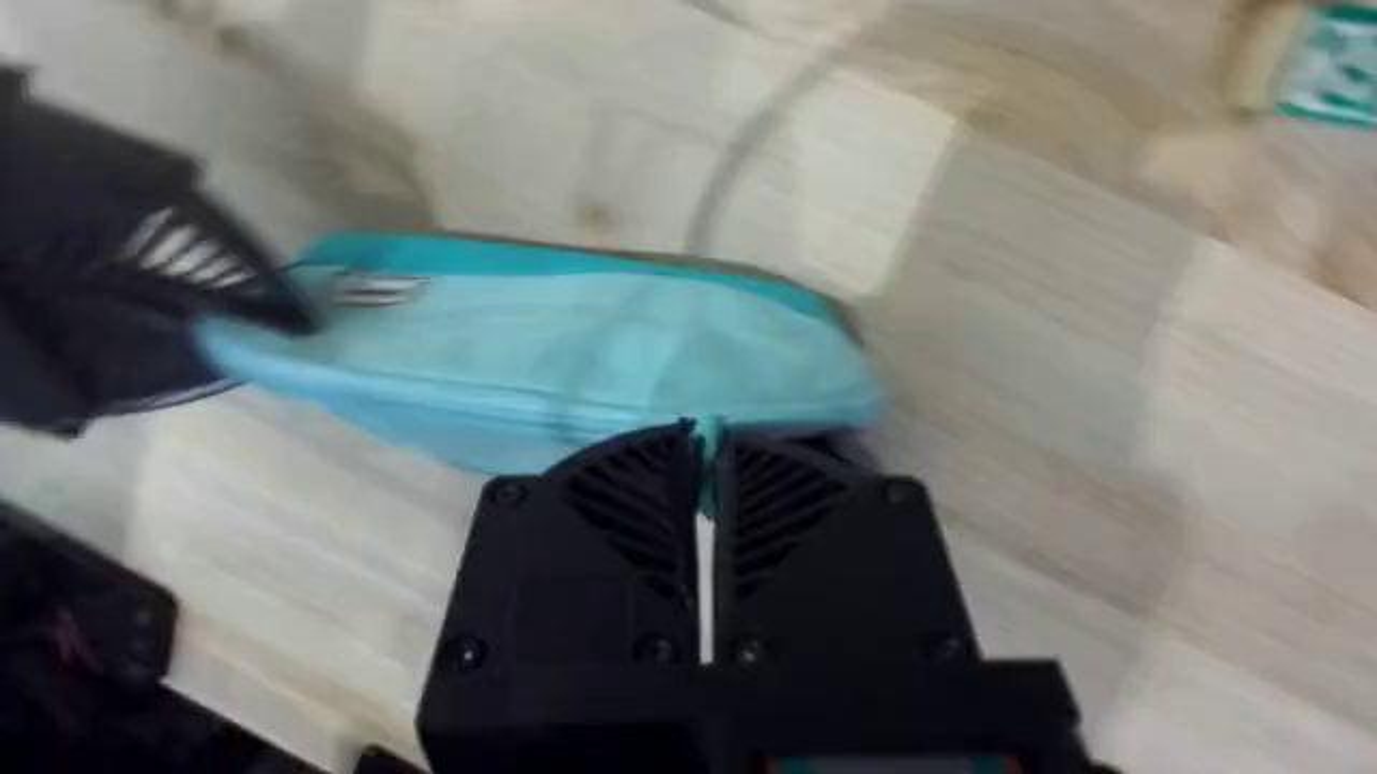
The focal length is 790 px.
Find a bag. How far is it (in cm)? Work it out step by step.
Location: (504, 351)
Opposite edges: (198, 327), (881, 395)
Apparent span = sqrt((881 - 198)**2 + (395 - 327)**2) = 686 px
True span ~ 20.8 cm
Depth = focal length * true span / apparent span = 790 * 20.8 / 686 = 24.0 cm
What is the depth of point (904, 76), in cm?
26.8
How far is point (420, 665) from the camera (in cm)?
40.8
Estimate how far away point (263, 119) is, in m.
0.33
